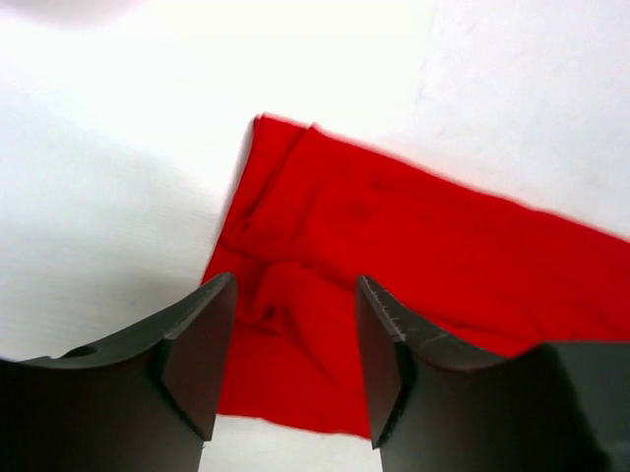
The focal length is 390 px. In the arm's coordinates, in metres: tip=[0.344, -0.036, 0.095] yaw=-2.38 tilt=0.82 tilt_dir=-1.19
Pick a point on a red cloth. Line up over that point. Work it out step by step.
Red cloth: at (327, 211)
Where the gripper would land: (246, 249)
Offset right in the image: about 0.050 m
Offset up in the image: about 0.021 m
Image right, in the arm's axes = (cos(yaw), sin(yaw)) = (cos(-2.38), sin(-2.38)) = (-0.724, -0.690)
Image up, in the arm's axes = (-sin(yaw), cos(yaw)) = (0.690, -0.724)
Move = offset right * image right + offset up * image up = 0.050 * (-0.724, -0.690) + 0.021 * (0.690, -0.724) = (-0.022, -0.050) m
Goal = tip + move = (0.344, -0.036) + (-0.022, -0.050) = (0.322, -0.086) m
Length of the move = sqrt((-0.022)^2 + (-0.050)^2) = 0.055 m
Lined up before the move (within 0.02 m)? 0.055 >= 0.02, so no
